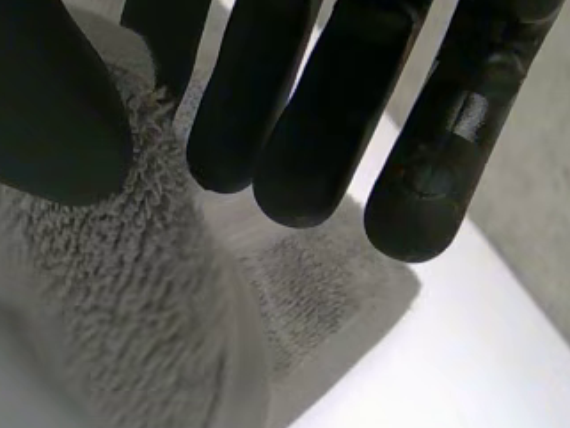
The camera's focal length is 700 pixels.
I need the depth offset of the point at <531, 219> relative to the point at <439, 285>, please.
The point at <531, 219> is 0.135 m farther back.
I need the depth offset of the point at <524, 242> relative to the point at <43, 412>, please.
The point at <524, 242> is 0.436 m farther back.
I need the depth offset of the point at <565, 203> relative to the point at <118, 425>, please.
The point at <565, 203> is 0.406 m farther back.
